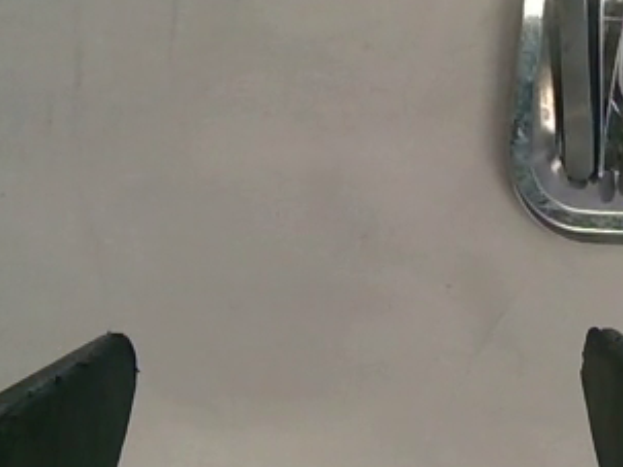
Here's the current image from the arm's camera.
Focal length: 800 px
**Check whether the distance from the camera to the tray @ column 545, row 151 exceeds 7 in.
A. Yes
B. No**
A. Yes

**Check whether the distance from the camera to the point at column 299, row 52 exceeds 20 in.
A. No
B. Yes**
A. No

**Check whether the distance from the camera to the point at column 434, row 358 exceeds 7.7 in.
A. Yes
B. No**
A. Yes

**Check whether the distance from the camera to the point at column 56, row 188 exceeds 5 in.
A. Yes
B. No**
A. Yes

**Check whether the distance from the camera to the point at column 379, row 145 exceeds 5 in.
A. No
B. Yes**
B. Yes

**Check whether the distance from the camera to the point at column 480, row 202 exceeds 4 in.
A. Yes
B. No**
A. Yes

